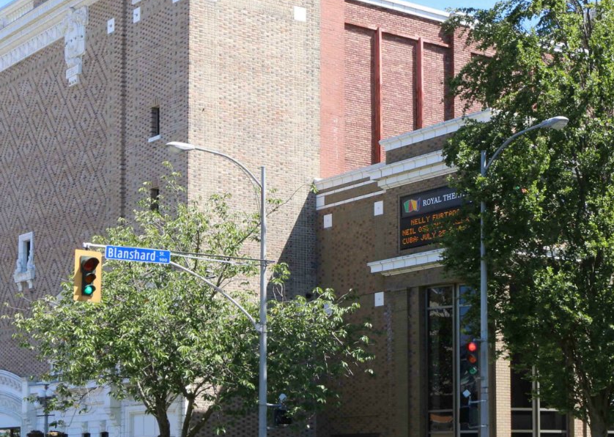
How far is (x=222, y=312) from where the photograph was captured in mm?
34248

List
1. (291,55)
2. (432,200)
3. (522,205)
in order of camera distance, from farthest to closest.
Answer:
1. (291,55)
2. (432,200)
3. (522,205)

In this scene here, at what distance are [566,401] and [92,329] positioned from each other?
12.0m

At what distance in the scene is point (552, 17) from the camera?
30.6m

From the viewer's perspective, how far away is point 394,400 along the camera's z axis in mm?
38368

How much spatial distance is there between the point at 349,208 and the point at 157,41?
856 cm

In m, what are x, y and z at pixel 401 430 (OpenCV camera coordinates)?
(2.71, 6.11, 37.74)

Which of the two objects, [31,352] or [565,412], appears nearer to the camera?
[565,412]

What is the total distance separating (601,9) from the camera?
30.9 m

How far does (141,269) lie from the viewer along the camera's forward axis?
34903mm

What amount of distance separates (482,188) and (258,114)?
14707 mm

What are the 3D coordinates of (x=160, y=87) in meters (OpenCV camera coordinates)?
(-4.72, -4.25, 43.01)

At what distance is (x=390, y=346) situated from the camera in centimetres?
3886

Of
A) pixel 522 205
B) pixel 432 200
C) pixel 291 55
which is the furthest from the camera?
pixel 291 55

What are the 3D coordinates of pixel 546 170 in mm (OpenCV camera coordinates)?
(5435, -1079, 29466)

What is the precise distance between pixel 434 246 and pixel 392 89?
1217cm

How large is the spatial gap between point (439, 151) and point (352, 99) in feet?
33.1

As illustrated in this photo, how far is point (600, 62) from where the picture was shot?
99.3 feet

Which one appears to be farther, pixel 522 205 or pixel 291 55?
pixel 291 55

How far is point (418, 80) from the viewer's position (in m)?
48.1

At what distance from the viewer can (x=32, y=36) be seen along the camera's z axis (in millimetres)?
52181

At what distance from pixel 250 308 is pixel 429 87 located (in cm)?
1549

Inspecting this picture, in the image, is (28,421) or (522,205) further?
(28,421)
